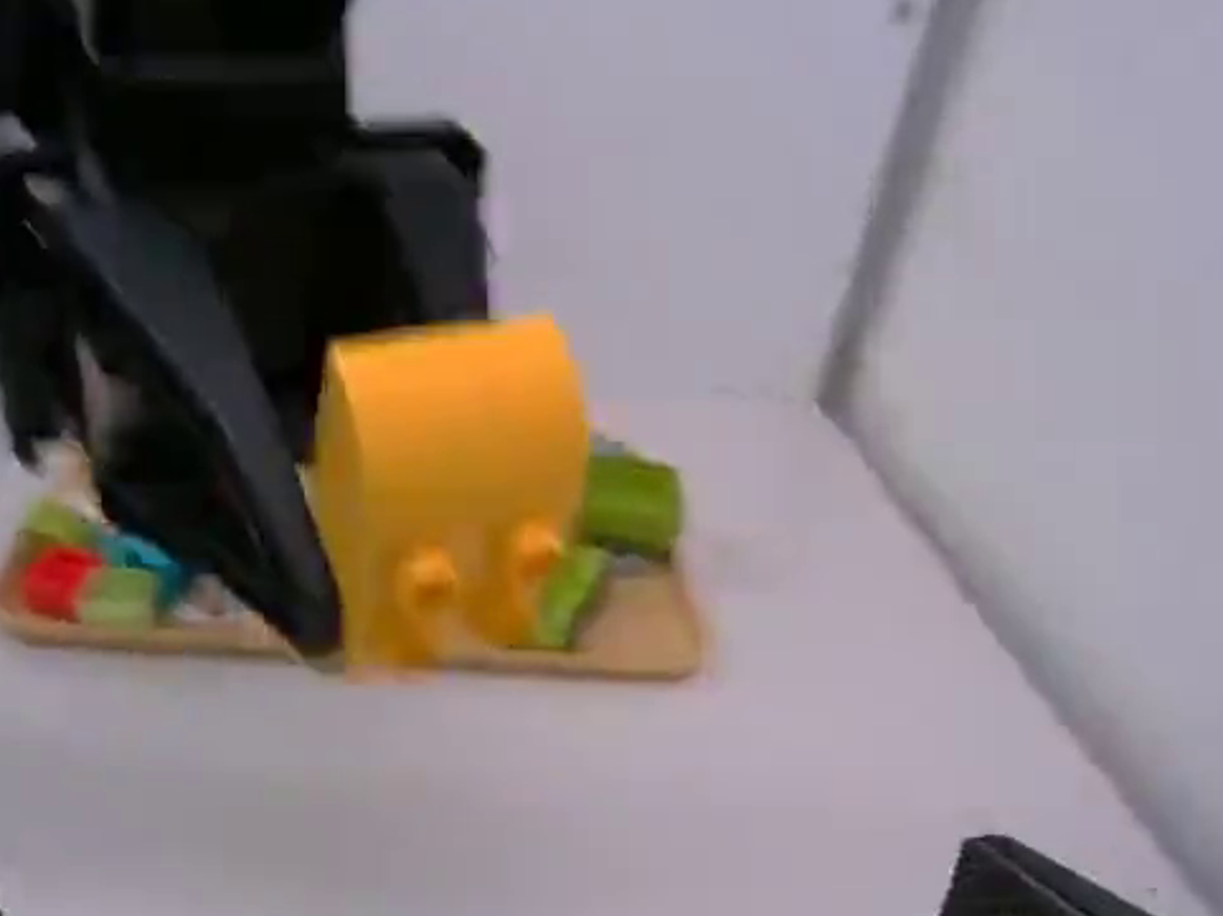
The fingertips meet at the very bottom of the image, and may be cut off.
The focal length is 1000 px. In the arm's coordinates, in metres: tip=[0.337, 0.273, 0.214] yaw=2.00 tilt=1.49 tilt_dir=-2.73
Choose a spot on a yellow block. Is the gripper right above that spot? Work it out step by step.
Yellow block: pixel (452, 435)
Going straight down, the gripper lands: below the picture
Gap right in the picture: about -0.006 m
Gap up in the picture: about 0.053 m
Picture right, in the arm's axes = (cos(yaw), sin(yaw)) = (cos(2.00), sin(2.00)) = (-0.416, 0.909)
Picture up, in the arm's axes = (-sin(yaw), cos(yaw)) = (-0.909, -0.416)
Move = gap right * picture right + gap up * picture up = -0.006 * (-0.416, 0.909) + 0.053 * (-0.909, -0.416) = (-0.046, -0.028) m
New position = tip + move = (0.337, 0.273) + (-0.046, -0.028) = (0.291, 0.245) m
Distance to move = sqrt((-0.046)^2 + (-0.028)^2) = 0.054 m
Lined up (within 0.02 m)? 0.054 >= 0.02, so no
